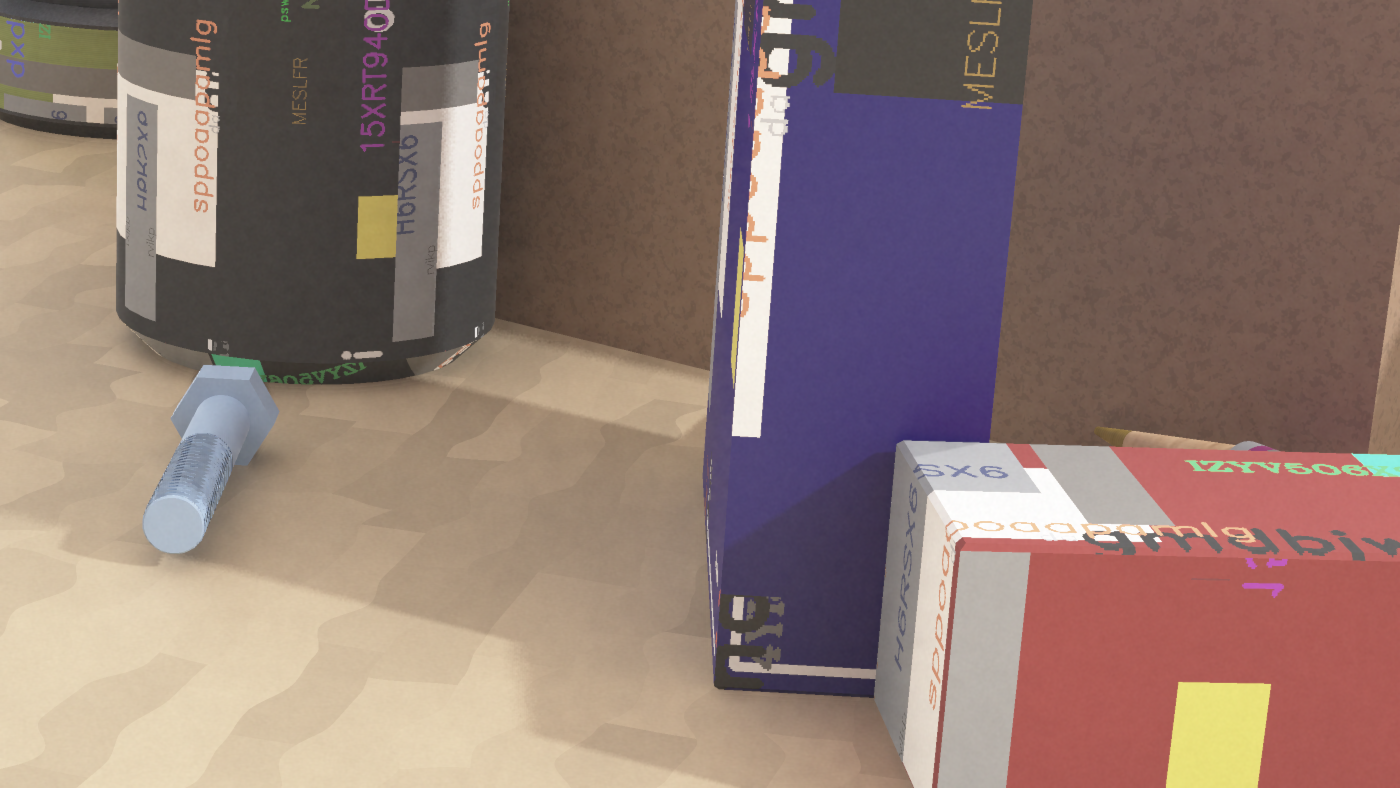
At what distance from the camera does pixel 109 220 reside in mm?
658

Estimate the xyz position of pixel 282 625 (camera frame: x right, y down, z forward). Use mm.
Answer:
(-62, 35, 416)

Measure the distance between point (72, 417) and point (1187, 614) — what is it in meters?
0.23

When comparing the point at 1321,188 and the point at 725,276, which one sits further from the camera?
the point at 1321,188

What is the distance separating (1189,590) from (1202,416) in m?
0.16

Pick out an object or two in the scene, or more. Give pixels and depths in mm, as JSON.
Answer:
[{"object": "bolt", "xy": [207, 452], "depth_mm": 455}]

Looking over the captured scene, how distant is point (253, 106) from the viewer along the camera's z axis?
1.697ft

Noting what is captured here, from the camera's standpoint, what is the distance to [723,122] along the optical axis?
55.3cm

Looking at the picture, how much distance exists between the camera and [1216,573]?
354mm

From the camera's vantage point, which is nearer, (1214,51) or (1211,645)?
(1211,645)

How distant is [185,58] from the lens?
20.47 inches

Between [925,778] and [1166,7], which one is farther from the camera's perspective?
[1166,7]

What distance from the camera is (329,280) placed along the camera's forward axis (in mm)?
527

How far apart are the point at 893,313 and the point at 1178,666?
2.56 inches

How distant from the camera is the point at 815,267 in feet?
1.26

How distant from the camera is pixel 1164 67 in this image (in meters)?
0.50

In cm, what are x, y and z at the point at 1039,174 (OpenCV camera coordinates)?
(6.3, -4.1, 51.6)
